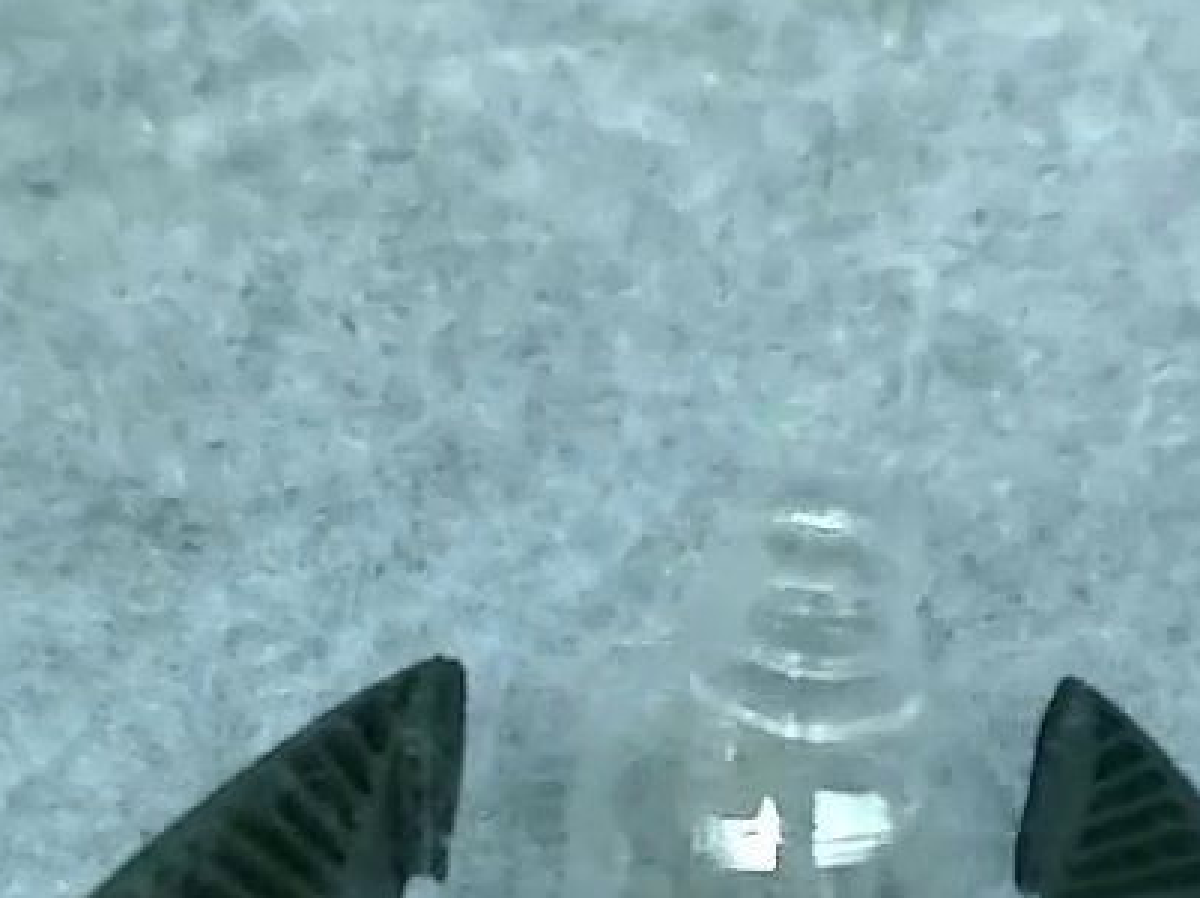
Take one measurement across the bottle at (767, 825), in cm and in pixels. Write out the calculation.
True size ~ 4.4 cm
Endpoints: (571, 822), (997, 830)
Size in the image = sqrt((997 - 571)**2 + (830 - 822)**2) = 426 px
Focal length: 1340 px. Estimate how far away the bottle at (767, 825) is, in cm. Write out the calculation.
Distance from the camera = focal length * true size / size in the image = 1340 * 4.4 / 426 = 13.8 cm
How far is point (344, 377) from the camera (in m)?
0.130
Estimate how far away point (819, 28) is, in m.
0.120
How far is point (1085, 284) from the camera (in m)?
0.127
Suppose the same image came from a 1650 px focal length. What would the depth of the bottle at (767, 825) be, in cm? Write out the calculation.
Distance from the camera = focal length * true size / size in the image = 1650 * 4.4 / 426 = 17.0 cm
